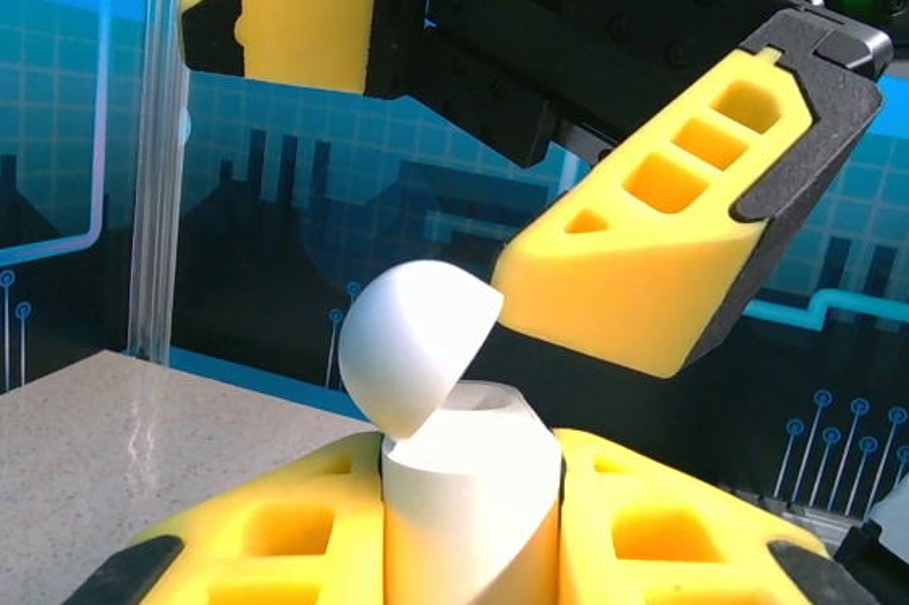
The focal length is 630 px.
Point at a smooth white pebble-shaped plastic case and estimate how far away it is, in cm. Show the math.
Pixel: (418, 324)
Edges: (359, 408), (457, 267)
Span in the image = sqrt((457 - 359)**2 + (408 - 267)**2) = 172 px
Actual span ~ 2.1 cm
Depth = focal length * actual span / span in the image = 630 * 2.1 / 172 = 7.7 cm
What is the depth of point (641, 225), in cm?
9.2
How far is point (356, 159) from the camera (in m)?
0.74
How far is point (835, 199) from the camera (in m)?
0.63
